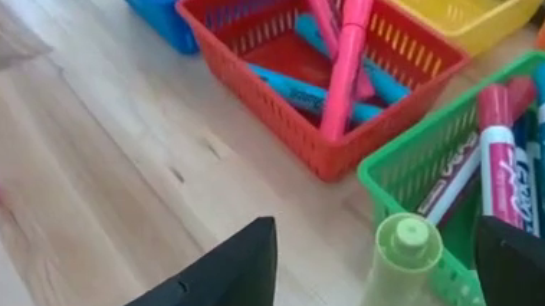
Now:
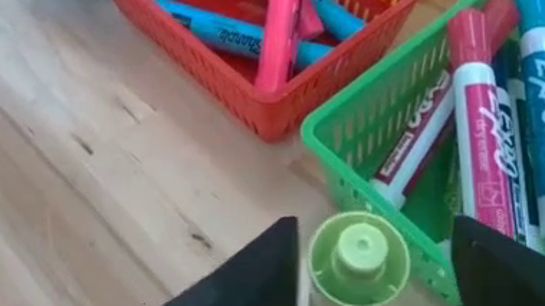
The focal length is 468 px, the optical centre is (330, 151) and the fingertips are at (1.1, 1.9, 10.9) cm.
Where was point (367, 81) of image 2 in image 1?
[412, 135]
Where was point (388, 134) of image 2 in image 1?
[425, 181]
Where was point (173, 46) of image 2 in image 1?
[253, 100]
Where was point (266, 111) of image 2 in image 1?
[328, 154]
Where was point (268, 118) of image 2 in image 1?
[328, 161]
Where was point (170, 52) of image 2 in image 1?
[249, 105]
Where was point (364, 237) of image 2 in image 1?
[413, 225]
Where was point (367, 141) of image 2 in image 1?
[407, 185]
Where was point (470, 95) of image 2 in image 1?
[493, 151]
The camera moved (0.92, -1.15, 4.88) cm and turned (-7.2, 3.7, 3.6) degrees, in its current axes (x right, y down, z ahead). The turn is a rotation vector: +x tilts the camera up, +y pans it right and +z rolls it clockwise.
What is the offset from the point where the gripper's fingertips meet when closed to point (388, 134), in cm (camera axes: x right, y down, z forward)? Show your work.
In image 1: (425, 181)
Lens distortion: small
Without the rotation = (425, 181) rotated by (7.2, -3.7, -3.6) degrees = (394, 117)
Disparity in y = 117 - 134 = -17 px
Pixels from centre = 117 - 151 = -34 px
Depth = (focal length * move down - pixels from centre * move ahead) / disparity = (468 * (-1.15) - (-34) * 4.88) / (-17) = (-538.2 - (-165.92)) / (-17) = -372.28 / (-17) = 21.9 cm
Right of the camera = (x - centre x) * depth / focal length = (388 - 330) * 21.9 / 468 = 2.7 cm
Down from the camera = (y - centre y) * depth / focal length = (134 - 151) * 21.9 / 468 = -0.8 cm
From the fingertips = (right, down, depth) - fingertips = (2.7, -0.8, 21.9) - (1.1, 1.9, 10.9) = (1.6, -2.7, 11.0) cm
Between the fingers? no
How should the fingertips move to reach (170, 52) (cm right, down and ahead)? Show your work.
In image 1: (249, 105)
Lens distortion: small
Without the rotation = (249, 105) rotated by (7.2, -3.7, -3.6) degrees = (211, 50)
Disparity in x = 211 - 170 = 41 px
Pixels from centre = 211 - 330 = -119 px
Depth = (focal length * move right - pixels from centre * move ahead) / disparity = (468 * 0.92 - (-119) * 4.88) / 41 = (430.56 - (-580.72)) / 41 = 1011.28 / 41 = 24.7 cm
Right of the camera = (x - centre x) * depth / focal length = (170 - 330) * 24.7 / 468 = -8.4 cm
Down from the camera = (y - centre y) * depth / focal length = (52 - 151) * 24.7 / 468 = -5.2 cm
From the fingertips = (right, down, depth) - fingertips = (-8.4, -5.2, 24.7) - (1.1, 1.9, 10.9) = (-9.5, -7.1, 13.8) cm
Between the fingers? no
